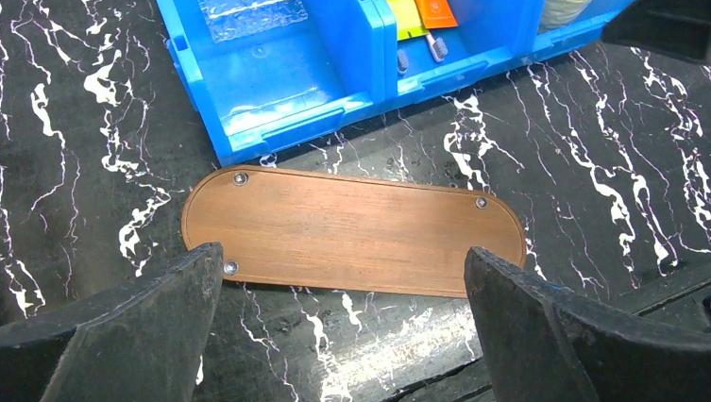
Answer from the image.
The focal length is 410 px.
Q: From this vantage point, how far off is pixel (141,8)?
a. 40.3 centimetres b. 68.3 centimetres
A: a
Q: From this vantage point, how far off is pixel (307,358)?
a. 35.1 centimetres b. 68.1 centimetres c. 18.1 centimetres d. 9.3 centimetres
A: a
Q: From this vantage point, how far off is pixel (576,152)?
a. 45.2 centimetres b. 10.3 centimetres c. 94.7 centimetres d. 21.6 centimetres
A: a
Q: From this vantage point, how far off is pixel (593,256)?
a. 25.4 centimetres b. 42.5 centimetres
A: b
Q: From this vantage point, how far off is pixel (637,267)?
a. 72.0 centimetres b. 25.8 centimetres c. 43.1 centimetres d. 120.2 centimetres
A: c
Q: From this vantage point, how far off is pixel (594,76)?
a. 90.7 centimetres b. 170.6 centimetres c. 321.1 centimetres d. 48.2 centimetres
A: d
